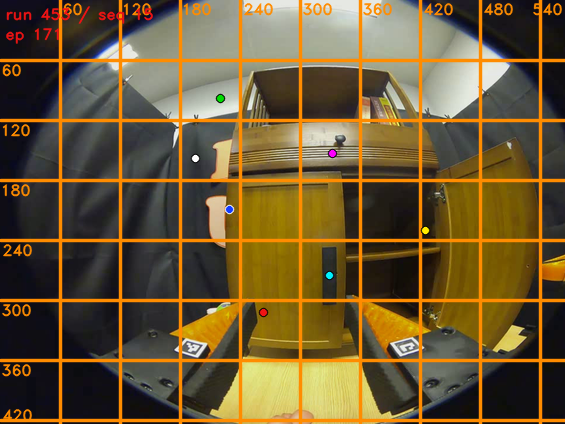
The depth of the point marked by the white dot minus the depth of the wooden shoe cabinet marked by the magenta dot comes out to 692 mm.
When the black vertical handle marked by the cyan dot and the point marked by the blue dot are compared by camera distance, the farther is the point marked by the blue dot.
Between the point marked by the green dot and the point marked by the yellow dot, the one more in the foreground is the point marked by the yellow dot.
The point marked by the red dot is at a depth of 405 mm.
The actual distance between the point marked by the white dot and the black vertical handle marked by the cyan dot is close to 1157 mm.
